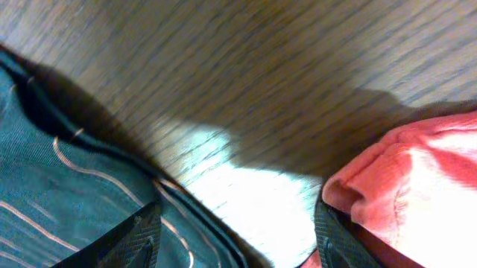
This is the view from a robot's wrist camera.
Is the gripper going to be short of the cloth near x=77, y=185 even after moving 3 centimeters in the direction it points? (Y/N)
N
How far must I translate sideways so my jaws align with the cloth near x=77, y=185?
Left by 6.8 centimeters
